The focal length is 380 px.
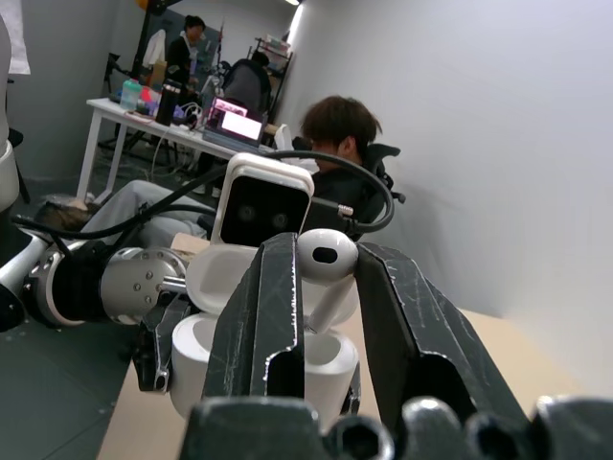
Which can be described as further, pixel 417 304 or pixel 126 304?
pixel 126 304

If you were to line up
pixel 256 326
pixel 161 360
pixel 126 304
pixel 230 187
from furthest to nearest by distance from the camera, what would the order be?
pixel 126 304
pixel 230 187
pixel 161 360
pixel 256 326

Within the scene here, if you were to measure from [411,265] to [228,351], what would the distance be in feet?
0.136

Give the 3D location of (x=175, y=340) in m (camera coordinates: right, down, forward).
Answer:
(-0.044, 0.039, 0.132)

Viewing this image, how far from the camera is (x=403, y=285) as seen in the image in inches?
2.85

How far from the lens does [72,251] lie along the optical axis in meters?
0.286

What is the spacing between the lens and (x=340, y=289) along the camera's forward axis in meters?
0.111

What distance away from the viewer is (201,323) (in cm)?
15.0

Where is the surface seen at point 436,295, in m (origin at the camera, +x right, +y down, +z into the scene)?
(0.025, 0.013, 0.070)

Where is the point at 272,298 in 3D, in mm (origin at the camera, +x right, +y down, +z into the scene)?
(-5, 12, 67)

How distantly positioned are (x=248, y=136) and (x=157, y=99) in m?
0.475

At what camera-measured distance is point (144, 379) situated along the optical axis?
0.134m

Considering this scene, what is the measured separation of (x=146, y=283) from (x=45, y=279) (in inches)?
3.12

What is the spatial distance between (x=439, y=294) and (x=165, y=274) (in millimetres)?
228

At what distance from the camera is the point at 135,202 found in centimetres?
121.7

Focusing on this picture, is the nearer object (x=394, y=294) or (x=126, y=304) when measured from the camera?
(x=394, y=294)

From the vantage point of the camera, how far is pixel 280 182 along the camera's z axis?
188 mm

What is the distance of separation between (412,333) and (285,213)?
0.450ft

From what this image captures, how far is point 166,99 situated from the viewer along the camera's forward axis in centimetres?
164.8

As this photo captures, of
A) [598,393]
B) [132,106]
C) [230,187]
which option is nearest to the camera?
[230,187]

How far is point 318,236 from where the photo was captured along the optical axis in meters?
0.100

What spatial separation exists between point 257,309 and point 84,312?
0.899ft

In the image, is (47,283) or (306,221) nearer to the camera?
(306,221)
